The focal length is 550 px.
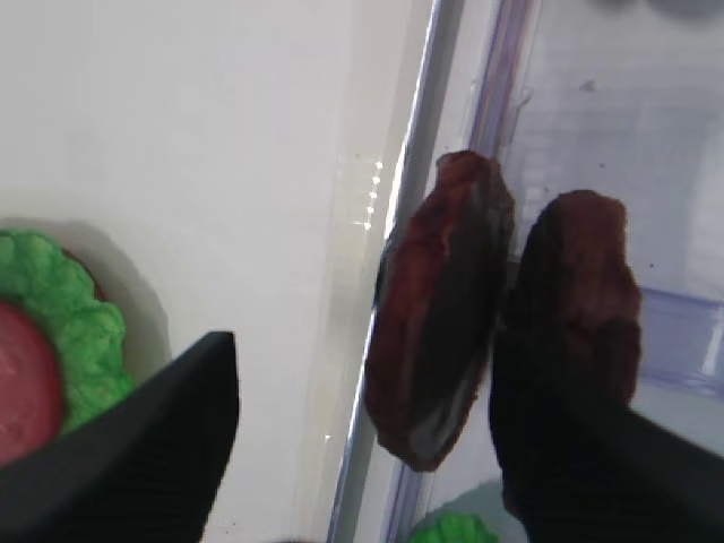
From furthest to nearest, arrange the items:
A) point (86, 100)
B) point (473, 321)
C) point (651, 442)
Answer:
point (86, 100)
point (473, 321)
point (651, 442)

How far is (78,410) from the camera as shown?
213mm

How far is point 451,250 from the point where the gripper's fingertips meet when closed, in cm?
3.3

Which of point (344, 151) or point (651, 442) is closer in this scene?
point (651, 442)

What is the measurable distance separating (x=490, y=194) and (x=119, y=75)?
0.152 meters

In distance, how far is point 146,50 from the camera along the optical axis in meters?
0.210

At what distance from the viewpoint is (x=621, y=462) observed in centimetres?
7.0

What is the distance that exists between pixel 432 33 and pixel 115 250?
0.149 m

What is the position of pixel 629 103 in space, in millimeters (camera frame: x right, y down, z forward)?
(91, -52, 192)

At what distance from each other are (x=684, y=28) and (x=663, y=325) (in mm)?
102

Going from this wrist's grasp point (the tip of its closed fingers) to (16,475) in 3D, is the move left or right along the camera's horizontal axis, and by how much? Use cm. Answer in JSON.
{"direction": "left", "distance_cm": 4.1}

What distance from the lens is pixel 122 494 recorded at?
2.64 inches

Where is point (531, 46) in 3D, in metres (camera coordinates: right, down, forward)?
(0.058, -0.072, 0.193)

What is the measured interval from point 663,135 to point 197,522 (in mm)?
185

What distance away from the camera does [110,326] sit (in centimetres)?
20.7

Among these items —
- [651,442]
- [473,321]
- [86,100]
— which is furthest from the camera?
[86,100]

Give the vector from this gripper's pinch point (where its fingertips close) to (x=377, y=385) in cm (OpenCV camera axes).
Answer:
(0.3, 0.4, 0.2)

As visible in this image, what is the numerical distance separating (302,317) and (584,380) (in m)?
0.138

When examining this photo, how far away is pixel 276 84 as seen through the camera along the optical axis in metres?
0.206

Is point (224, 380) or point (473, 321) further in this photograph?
point (473, 321)

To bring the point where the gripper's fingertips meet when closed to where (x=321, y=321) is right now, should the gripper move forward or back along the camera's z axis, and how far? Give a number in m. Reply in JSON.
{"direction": "forward", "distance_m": 0.095}

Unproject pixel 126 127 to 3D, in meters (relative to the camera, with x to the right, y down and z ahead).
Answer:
(-0.093, -0.049, 0.215)

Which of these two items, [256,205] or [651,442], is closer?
[651,442]

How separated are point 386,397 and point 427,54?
0.128m

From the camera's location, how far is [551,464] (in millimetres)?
89

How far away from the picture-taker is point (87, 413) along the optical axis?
0.697ft

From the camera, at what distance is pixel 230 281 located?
0.721 ft
